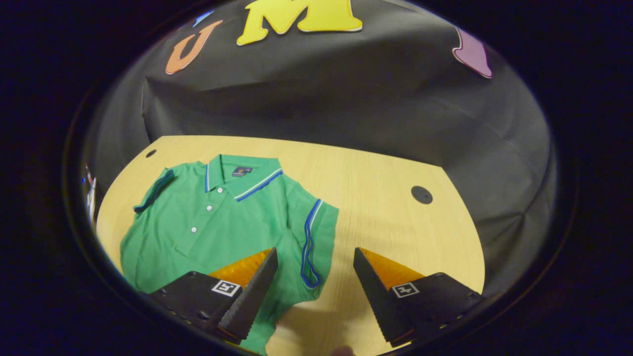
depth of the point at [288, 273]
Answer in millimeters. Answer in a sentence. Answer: Along the camera's viewing axis, the point at [288, 273] is 152 mm out.
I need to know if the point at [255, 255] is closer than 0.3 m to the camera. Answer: Yes.
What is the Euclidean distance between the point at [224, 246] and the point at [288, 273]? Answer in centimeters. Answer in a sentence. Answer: Measured point to point, the point at [224, 246] and the point at [288, 273] are 9.0 cm apart.
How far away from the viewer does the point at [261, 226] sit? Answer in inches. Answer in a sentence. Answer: Seen from the camera, the point at [261, 226] lies at a depth of 7.7 in.
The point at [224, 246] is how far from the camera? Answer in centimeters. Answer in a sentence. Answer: From the lens, the point at [224, 246] is about 16.2 cm away.
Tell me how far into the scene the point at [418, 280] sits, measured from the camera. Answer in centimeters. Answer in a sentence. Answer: The range from the camera to the point at [418, 280] is 6.5 cm.
